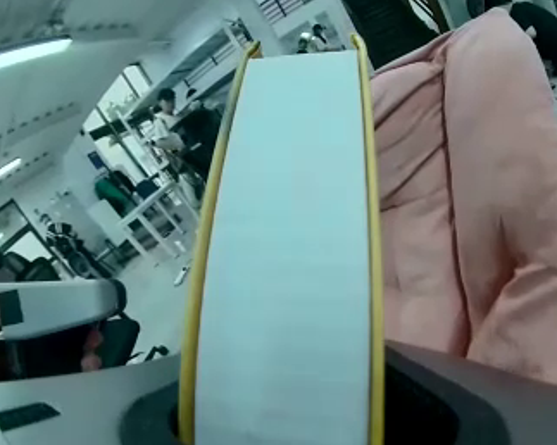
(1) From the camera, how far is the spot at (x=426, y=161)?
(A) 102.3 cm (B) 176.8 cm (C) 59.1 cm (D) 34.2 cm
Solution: D
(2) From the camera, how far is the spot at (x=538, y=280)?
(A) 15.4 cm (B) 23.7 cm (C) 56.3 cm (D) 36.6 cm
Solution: A
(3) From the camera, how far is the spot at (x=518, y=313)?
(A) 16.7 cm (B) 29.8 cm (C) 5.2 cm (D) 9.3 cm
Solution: A
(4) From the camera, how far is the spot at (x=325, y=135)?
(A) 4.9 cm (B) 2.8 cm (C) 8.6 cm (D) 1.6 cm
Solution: C
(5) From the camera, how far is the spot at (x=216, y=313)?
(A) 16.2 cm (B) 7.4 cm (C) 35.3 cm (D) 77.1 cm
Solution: B
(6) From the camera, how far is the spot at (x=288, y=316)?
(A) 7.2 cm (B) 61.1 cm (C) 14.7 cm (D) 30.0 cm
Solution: A
